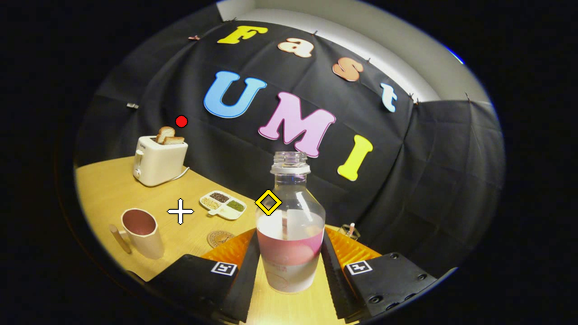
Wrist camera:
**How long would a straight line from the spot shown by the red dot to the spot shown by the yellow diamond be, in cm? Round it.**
84 centimetres

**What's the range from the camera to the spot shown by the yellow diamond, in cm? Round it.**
11 centimetres

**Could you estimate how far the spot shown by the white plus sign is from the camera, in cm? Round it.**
32 centimetres

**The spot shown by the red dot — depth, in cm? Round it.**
61 centimetres

